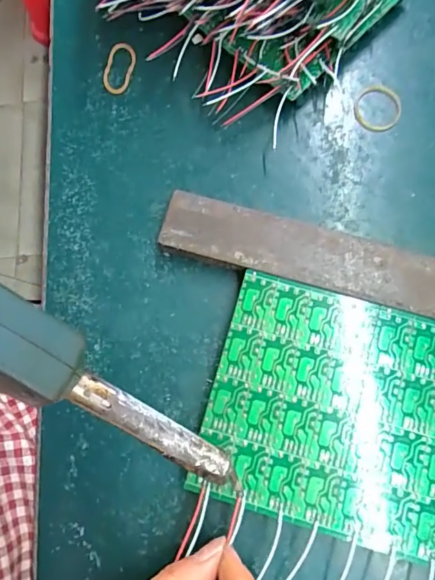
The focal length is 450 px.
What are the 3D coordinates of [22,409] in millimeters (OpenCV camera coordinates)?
(-144, 88, 335)

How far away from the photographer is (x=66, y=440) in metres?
0.251

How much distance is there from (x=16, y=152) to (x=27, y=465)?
38.64 inches

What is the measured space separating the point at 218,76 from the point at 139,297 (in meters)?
0.152

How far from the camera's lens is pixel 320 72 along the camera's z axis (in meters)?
0.283

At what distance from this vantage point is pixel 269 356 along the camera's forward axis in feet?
0.803

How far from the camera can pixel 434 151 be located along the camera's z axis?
28.2 cm

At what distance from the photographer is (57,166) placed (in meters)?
0.293

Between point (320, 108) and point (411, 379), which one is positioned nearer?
point (411, 379)

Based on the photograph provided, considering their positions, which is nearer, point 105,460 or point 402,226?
point 105,460

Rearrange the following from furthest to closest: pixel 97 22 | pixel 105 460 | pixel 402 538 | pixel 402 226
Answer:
pixel 97 22
pixel 402 226
pixel 105 460
pixel 402 538

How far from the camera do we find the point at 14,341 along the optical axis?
153 mm

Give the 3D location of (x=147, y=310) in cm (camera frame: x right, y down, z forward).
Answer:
(-4.1, 1.2, 26.7)

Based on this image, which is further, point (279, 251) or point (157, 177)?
point (157, 177)

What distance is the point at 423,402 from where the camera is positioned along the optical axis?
0.773ft

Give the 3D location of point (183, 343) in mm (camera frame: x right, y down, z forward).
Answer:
(-20, 31, 262)

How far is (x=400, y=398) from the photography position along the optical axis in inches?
9.31

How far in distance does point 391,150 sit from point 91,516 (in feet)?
0.902

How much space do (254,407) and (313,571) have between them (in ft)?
0.290

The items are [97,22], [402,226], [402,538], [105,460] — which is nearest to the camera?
[402,538]

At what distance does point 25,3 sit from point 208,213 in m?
1.270

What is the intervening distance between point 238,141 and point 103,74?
0.344 ft

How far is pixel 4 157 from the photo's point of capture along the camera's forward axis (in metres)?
1.088
